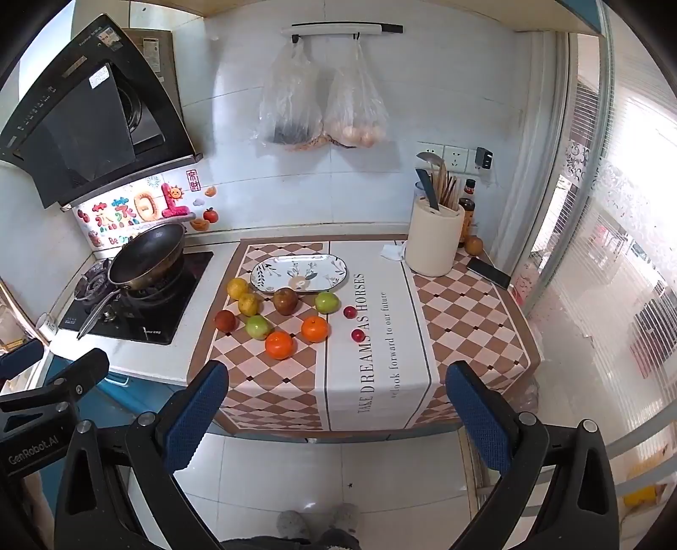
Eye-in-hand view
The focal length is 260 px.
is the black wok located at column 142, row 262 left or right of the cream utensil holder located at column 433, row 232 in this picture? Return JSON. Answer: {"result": "left"}
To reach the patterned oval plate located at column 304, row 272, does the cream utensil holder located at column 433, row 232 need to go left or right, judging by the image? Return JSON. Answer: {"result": "left"}
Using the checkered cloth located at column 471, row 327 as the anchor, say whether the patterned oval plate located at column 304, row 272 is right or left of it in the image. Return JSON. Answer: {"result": "left"}
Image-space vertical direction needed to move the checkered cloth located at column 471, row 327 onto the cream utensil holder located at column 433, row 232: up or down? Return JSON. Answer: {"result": "up"}
